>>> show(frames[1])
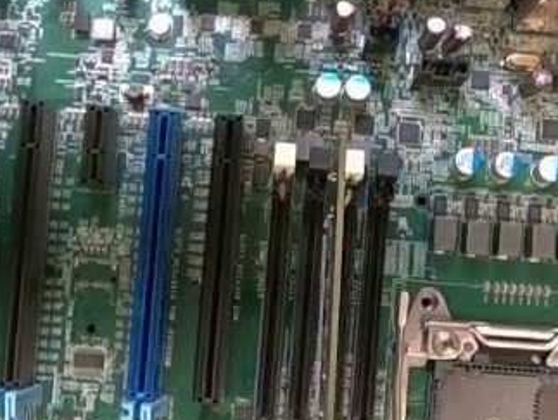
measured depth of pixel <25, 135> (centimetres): 21.2
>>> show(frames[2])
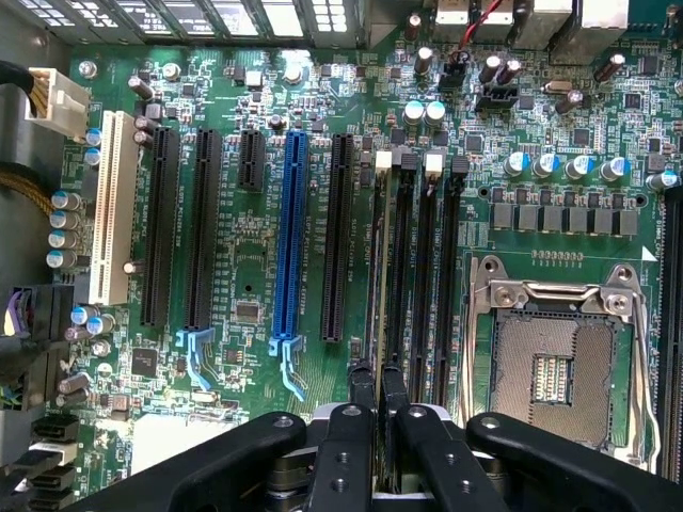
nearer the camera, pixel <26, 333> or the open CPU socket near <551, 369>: pixel <26, 333>
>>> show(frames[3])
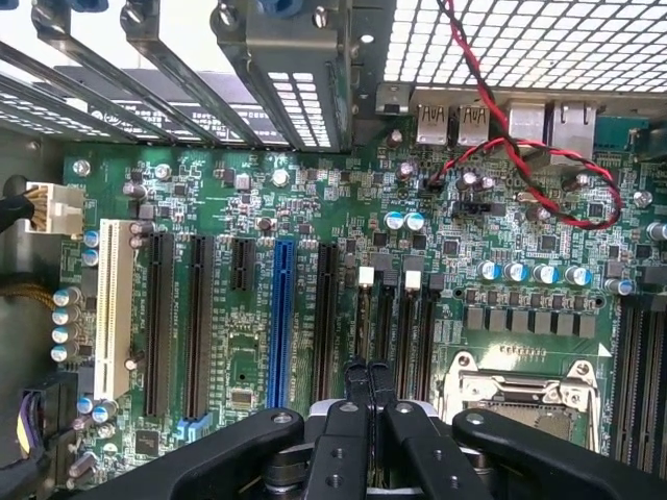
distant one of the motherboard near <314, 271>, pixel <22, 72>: motherboard near <314, 271>
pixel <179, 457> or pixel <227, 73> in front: pixel <179, 457>
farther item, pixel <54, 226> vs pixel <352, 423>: pixel <54, 226>
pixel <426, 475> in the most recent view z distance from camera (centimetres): 7.7
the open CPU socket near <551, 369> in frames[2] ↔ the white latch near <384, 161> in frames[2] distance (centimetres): 11.3
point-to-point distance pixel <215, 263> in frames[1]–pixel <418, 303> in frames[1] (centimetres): 6.6
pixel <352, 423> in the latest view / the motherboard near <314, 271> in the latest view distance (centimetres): 10.5
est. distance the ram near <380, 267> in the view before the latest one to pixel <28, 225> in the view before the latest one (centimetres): 16.0
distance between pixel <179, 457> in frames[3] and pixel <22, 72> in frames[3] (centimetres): 11.4
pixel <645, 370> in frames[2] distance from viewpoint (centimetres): 17.5
